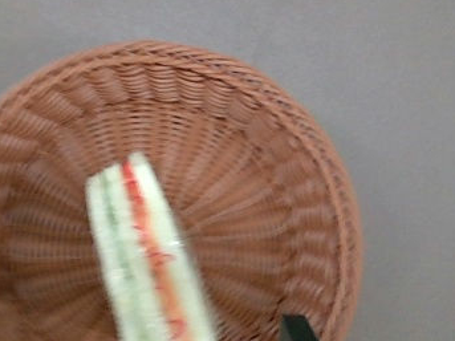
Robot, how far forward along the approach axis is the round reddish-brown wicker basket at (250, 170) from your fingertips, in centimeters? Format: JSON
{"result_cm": 22.5}
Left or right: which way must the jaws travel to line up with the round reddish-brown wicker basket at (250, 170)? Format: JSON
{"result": "right"}
